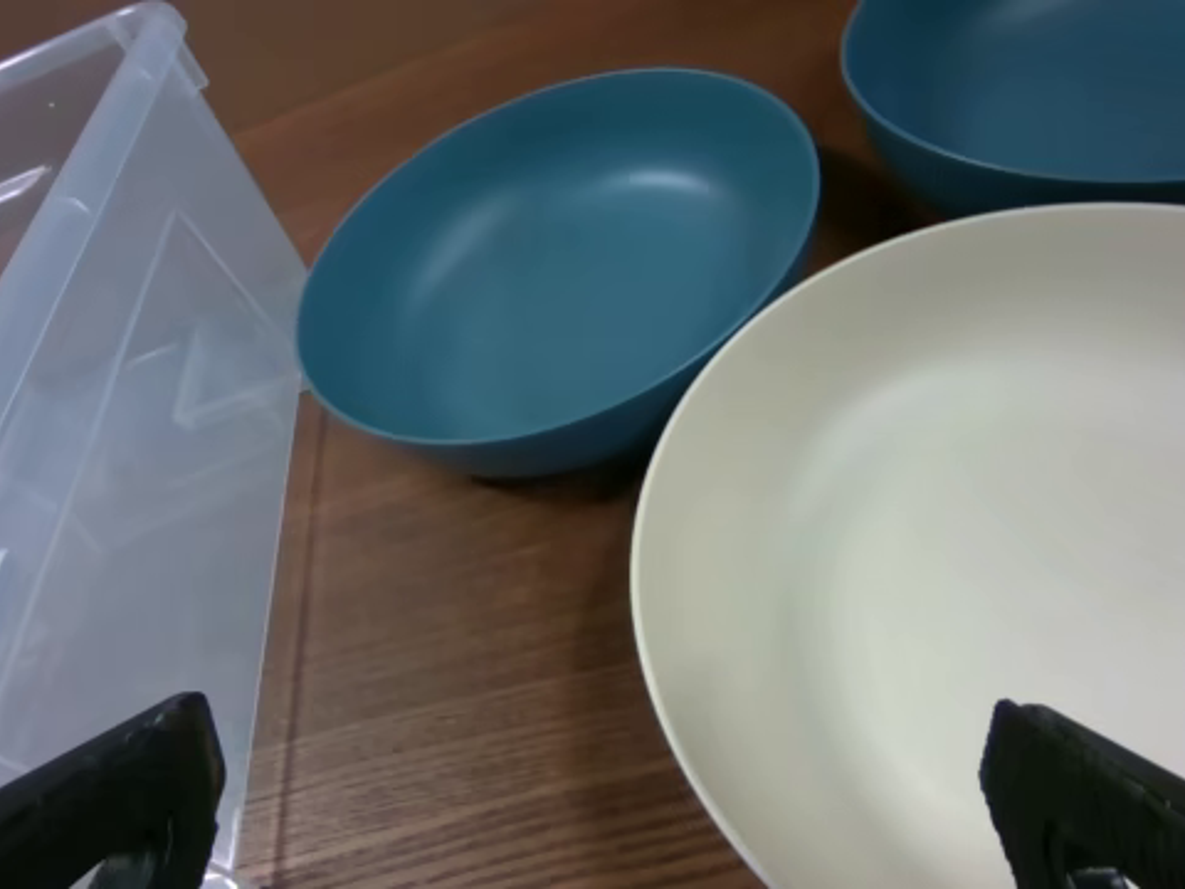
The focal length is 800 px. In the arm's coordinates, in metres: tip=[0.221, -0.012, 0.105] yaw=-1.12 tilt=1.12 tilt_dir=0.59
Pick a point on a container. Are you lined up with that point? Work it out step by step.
Container: pixel (72, 267)
Spot straight below the gripper: (727, 857)
Offset right in the picture ≈ -0.148 m
Offset up in the picture ≈ 0.130 m
Picture right, in the arm's axes = (cos(yaw), sin(yaw)) = (cos(-1.12), sin(-1.12)) = (0.436, -0.900)
Picture up, in the arm's axes = (-sin(yaw), cos(yaw)) = (0.900, 0.436)
Move = offset right × picture right + offset up × picture up = -0.148 × (0.436, -0.900) + 0.130 × (0.900, 0.436) = (0.052, 0.190) m
Target = tip + move = (0.221, -0.012) + (0.052, 0.190) = (0.273, 0.178) m
Length of the move = √(0.052² + 0.190²) = 0.197 m
Lined up (within 0.02 m)? 0.197 ≥ 0.02, so no
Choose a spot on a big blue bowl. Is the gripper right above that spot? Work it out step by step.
Big blue bowl: pixel (544, 270)
Spot straight below the gripper: (727, 857)
Offset right in the picture ≈ -0.072 m
Offset up in the picture ≈ 0.242 m
Picture right, in the arm's axes = (cos(yaw), sin(yaw)) = (cos(-1.12), sin(-1.12)) = (0.436, -0.900)
Picture up, in the arm's axes = (-sin(yaw), cos(yaw)) = (0.900, 0.436)
Move = offset right × picture right + offset up × picture up = -0.072 × (0.436, -0.900) + 0.242 × (0.900, 0.436) = (0.186, 0.170) m
Target = tip + move = (0.221, -0.012) + (0.186, 0.170) = (0.407, 0.158) m
Length of the move = √(0.186² + 0.170²) = 0.252 m
Lined up (within 0.02 m)? 0.252 ≥ 0.02, so no
